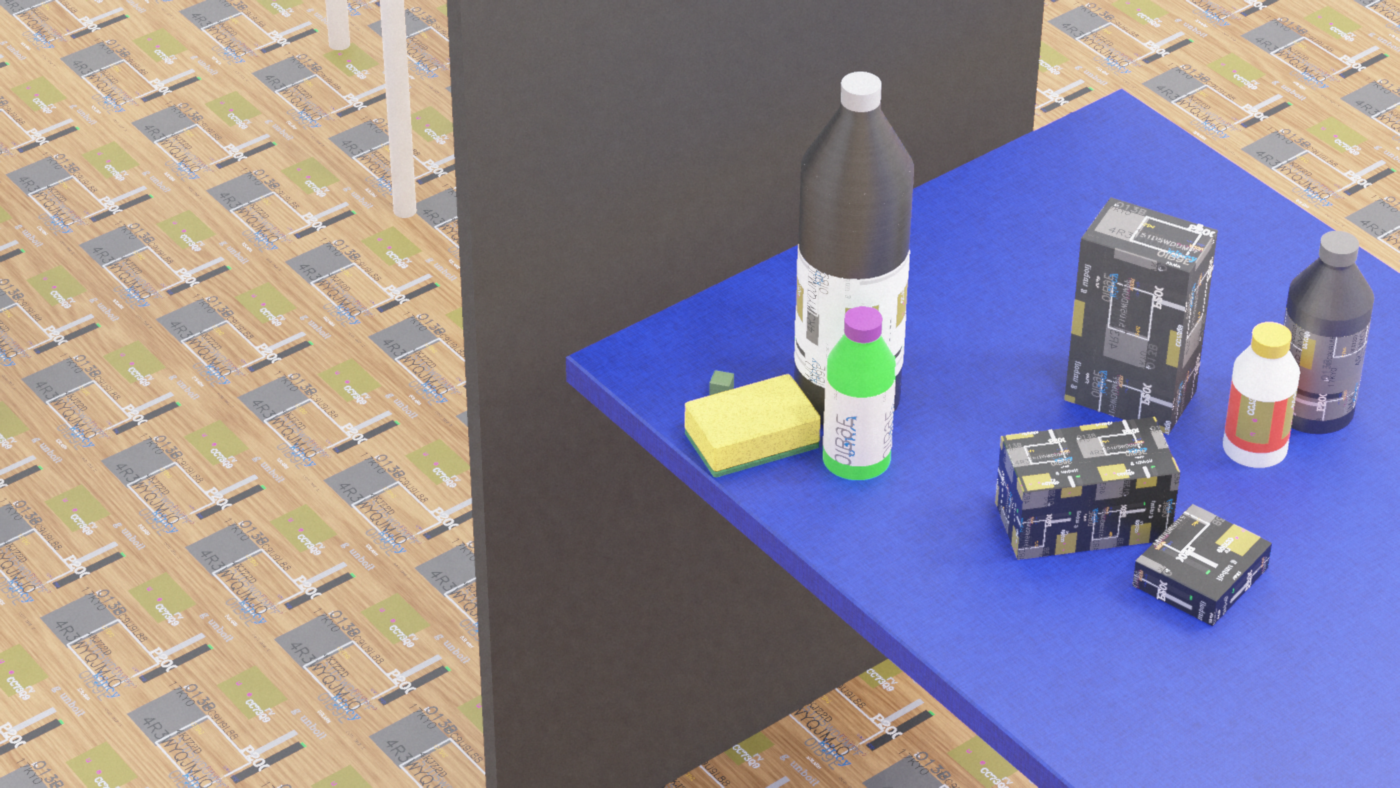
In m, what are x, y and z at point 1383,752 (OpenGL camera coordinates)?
(0.500, -0.262, -2.466)

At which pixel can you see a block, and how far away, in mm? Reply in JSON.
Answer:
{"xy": [721, 382], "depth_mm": 2754}

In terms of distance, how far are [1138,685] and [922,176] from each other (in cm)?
80.2

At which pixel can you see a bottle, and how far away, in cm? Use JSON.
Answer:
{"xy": [852, 233], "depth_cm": 260.6}

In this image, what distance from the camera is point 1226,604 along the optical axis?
256.9 centimetres

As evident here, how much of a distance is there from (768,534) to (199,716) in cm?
107.3

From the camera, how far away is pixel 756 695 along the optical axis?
3.474 meters

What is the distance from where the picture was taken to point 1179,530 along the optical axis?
2605mm

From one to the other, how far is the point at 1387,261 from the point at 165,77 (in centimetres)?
158.5

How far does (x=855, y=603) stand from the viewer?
2584 millimetres

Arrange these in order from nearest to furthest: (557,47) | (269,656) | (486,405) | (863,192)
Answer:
(863,192) < (557,47) < (486,405) < (269,656)

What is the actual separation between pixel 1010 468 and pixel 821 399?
192mm

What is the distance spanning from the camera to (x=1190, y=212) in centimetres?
296.1

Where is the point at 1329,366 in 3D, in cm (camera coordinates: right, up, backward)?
(50.2, 2.2, -268.9)

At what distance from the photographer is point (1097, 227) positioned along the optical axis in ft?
8.748

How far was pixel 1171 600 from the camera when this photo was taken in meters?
2.578

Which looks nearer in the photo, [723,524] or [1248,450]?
[1248,450]

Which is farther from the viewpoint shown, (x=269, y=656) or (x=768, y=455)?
(x=269, y=656)

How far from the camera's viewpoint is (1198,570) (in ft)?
8.435
